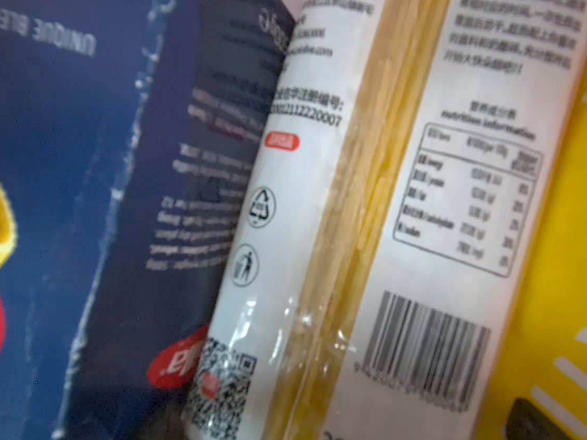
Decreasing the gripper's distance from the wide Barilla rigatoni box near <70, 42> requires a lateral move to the left.
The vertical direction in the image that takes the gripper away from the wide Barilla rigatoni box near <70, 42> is down.
